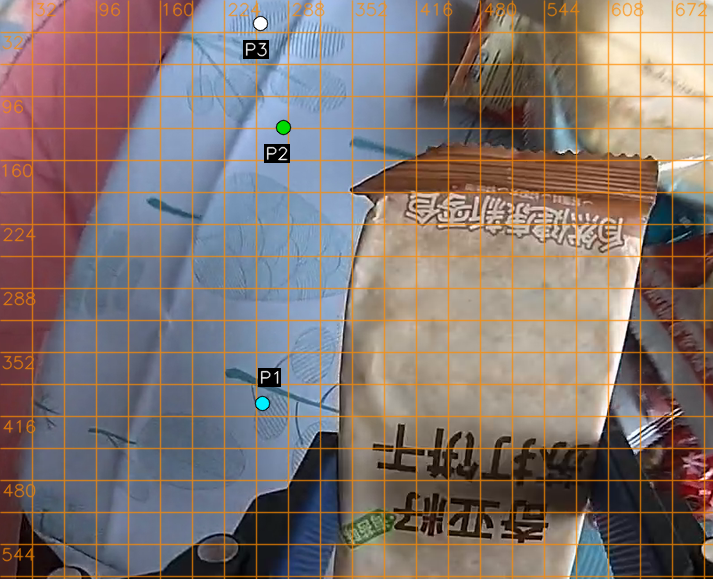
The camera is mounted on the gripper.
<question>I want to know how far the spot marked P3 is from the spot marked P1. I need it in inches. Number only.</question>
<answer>7.8</answer>
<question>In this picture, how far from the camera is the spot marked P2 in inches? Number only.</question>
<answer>10.3</answer>
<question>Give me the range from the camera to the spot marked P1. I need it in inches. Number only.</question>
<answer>9.4</answer>
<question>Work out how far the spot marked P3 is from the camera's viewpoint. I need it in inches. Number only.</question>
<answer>10.7</answer>
